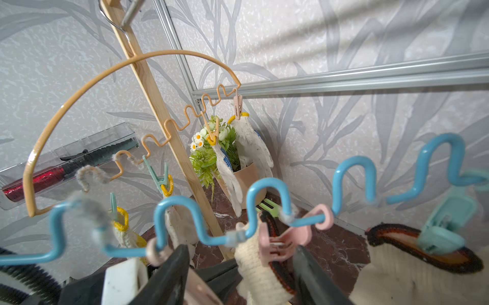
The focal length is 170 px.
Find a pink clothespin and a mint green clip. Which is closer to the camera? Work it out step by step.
Pink clothespin: at (238, 97), depth ≈ 43.7 cm
Mint green clip: at (160, 180), depth ≈ 31.8 cm
Depths: 31.8 < 43.7
Closer to the camera: mint green clip
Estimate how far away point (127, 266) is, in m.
0.126
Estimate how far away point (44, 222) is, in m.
0.570
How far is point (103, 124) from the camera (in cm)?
61.7
